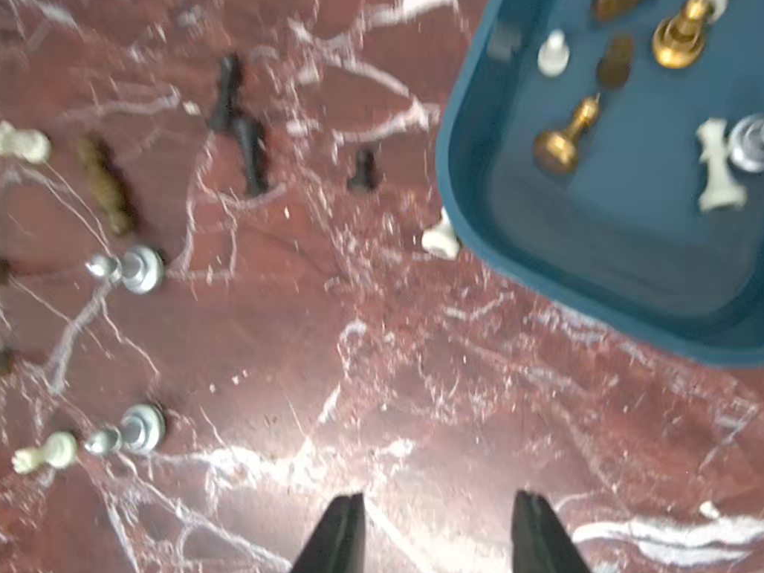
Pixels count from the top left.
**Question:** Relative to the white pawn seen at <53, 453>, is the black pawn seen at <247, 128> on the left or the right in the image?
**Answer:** right

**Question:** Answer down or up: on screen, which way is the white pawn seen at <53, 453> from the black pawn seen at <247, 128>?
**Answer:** down

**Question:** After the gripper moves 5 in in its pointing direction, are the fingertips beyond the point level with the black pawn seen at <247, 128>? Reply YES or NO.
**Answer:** NO

